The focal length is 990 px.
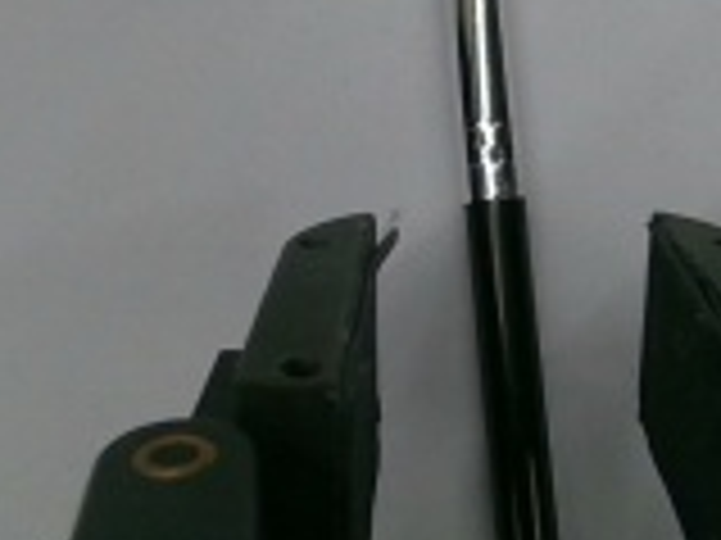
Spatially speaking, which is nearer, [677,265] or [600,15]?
[677,265]

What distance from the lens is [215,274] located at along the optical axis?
128 millimetres

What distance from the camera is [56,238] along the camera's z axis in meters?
0.130

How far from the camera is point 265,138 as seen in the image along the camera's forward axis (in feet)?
0.420

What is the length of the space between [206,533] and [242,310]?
0.065m

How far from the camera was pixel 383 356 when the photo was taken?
0.409 ft

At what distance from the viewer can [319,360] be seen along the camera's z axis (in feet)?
0.250

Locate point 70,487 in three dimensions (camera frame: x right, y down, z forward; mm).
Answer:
(-37, 28, 128)

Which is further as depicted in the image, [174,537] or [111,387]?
[111,387]

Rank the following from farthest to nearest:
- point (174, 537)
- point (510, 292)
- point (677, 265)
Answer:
point (510, 292) > point (677, 265) > point (174, 537)

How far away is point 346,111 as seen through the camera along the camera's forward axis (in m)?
0.127

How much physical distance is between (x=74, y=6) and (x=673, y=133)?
0.080 meters

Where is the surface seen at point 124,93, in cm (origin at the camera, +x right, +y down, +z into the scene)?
(-3.1, -2.3, 13.1)

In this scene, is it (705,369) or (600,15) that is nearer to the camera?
(705,369)

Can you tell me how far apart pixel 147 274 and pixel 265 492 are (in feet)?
0.195

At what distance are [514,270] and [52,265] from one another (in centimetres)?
6.0

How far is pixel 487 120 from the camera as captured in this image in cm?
12.4

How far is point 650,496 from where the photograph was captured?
0.120 metres

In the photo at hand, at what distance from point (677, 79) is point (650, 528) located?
2.21 inches

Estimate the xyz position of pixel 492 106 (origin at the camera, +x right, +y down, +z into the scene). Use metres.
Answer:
(0.017, -0.021, 0.124)

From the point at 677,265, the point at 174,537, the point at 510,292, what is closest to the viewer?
the point at 174,537

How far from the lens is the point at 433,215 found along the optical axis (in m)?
0.125

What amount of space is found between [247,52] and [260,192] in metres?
0.019
